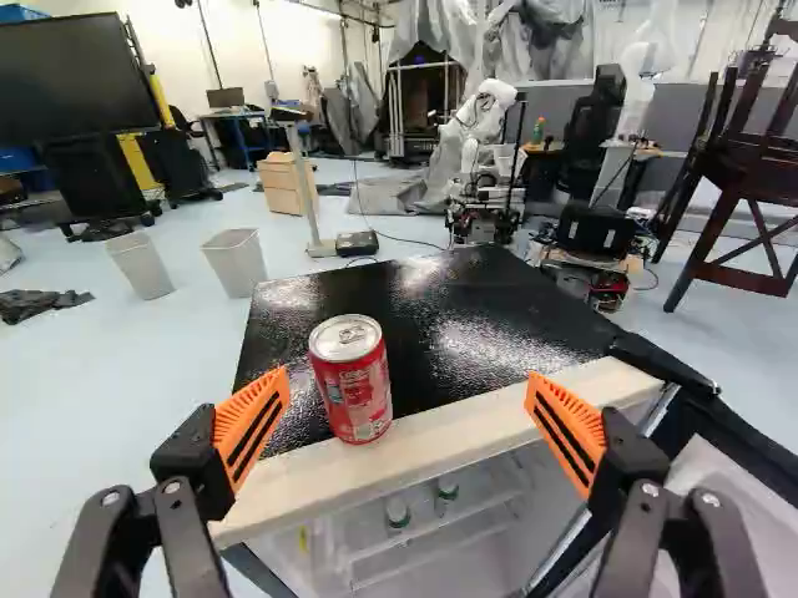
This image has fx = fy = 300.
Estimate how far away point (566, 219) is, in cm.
147.1
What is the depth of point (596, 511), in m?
0.115
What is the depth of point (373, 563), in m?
0.607
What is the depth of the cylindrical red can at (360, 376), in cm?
22.7
